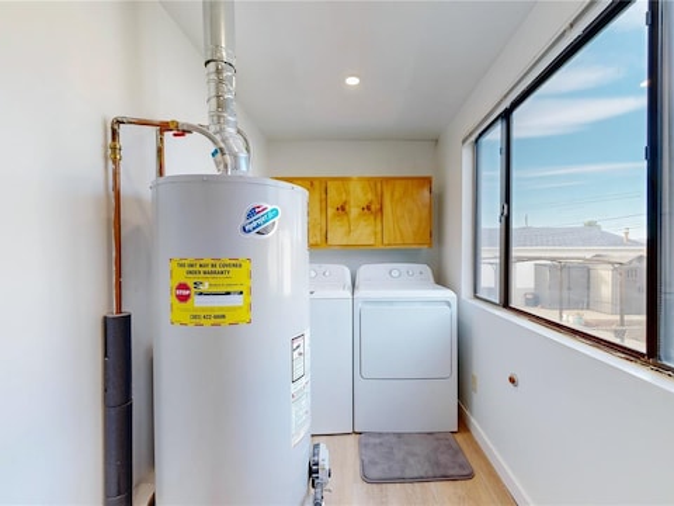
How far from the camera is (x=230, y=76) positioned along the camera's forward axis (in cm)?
132

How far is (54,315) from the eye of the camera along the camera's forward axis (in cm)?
100

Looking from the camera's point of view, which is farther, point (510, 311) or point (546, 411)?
point (510, 311)

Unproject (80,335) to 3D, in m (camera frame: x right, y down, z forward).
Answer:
(-0.77, 0.25, 1.09)

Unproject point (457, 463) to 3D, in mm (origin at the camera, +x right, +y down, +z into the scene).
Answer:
(711, 1228, 1944)

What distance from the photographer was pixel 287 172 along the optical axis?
3.35 meters

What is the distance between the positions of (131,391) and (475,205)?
91.0 inches

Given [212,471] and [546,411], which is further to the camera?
[546,411]

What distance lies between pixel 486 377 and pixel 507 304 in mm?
464

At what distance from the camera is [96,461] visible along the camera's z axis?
115 cm

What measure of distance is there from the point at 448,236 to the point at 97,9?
8.36 feet

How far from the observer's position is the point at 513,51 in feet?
5.48

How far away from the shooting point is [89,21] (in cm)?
112

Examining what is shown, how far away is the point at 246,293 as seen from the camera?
105cm

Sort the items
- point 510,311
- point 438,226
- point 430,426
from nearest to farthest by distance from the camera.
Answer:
point 510,311 → point 430,426 → point 438,226

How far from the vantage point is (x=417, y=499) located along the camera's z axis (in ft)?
5.58

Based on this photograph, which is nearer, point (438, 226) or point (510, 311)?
point (510, 311)

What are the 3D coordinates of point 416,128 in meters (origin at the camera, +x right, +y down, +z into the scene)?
(0.71, -1.09, 2.95)

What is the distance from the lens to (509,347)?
5.53 feet

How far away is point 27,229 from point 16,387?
1.29 feet

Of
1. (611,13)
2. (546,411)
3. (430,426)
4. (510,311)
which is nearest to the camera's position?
(611,13)

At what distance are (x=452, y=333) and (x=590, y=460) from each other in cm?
125

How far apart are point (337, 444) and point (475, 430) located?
35.7 inches
